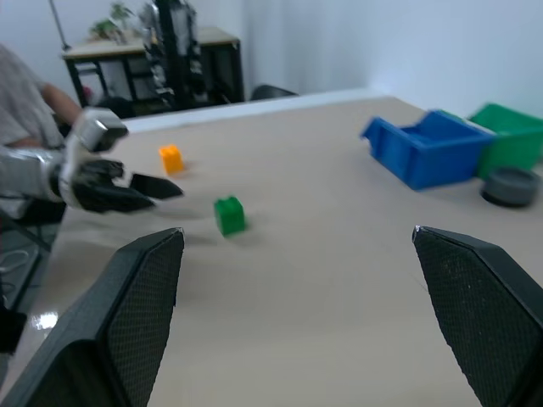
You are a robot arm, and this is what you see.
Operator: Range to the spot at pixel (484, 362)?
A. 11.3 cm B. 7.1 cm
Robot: B
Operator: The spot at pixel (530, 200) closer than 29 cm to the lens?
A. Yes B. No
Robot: B
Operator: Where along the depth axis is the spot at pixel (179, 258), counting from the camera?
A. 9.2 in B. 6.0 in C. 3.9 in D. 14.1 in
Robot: C
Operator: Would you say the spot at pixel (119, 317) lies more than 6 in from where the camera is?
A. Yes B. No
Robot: B
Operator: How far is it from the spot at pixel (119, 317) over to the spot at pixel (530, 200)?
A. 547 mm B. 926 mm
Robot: A
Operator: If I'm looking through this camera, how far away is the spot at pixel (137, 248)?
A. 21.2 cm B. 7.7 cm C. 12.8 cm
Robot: B
